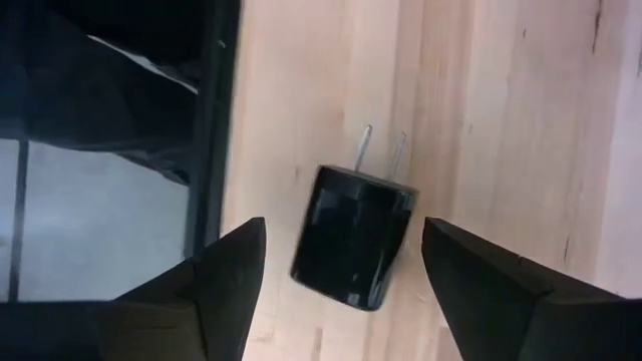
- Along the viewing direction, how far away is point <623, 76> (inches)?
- The camera is 3.9 inches from point <623, 76>.
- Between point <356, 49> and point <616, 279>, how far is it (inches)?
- About 4.6 inches apart.
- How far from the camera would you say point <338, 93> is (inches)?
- Around 5.1 inches.
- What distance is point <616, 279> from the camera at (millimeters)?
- The camera is 100 millimeters from point <616, 279>.
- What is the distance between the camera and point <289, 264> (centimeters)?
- Point <289, 264> sits about 13.7 centimeters away.
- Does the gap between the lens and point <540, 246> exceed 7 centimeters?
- yes
